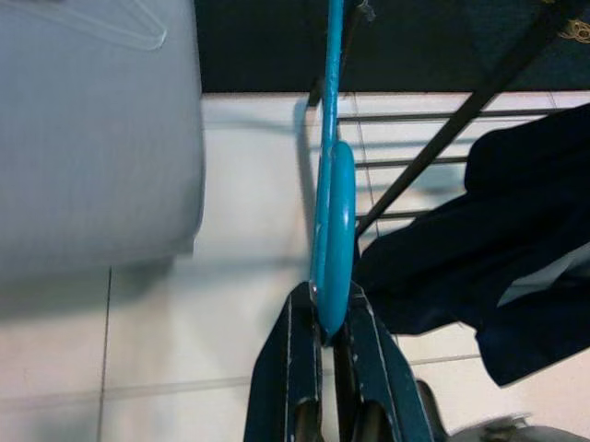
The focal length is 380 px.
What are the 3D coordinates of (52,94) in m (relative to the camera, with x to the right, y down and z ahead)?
(-0.282, -0.146, 0.426)

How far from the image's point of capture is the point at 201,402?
2.151ft

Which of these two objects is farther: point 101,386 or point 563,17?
point 101,386

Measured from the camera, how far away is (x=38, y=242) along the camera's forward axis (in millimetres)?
376

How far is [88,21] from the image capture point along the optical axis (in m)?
0.468

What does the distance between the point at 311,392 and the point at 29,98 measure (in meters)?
0.496

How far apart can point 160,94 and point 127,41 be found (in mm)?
89

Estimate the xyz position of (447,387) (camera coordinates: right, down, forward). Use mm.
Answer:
(292, 323, 716)

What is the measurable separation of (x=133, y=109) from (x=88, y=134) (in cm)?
5.9

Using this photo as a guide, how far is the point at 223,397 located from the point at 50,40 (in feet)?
1.976

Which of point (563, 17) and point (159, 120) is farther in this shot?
point (159, 120)

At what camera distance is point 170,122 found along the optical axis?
442mm

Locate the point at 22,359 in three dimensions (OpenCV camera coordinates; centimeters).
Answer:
(-47.9, 24.3, 64.6)

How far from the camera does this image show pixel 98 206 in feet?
1.281

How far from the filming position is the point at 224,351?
0.695m

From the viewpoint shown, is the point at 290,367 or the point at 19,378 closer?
the point at 290,367

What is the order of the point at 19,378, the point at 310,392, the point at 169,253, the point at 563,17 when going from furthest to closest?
the point at 19,378 > the point at 169,253 > the point at 563,17 > the point at 310,392

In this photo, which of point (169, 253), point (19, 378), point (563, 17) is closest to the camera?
point (563, 17)

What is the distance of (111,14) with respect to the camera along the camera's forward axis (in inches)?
18.80

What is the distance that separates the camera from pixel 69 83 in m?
0.434

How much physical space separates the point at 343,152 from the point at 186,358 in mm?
688

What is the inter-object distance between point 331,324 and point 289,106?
873 millimetres

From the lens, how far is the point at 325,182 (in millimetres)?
85
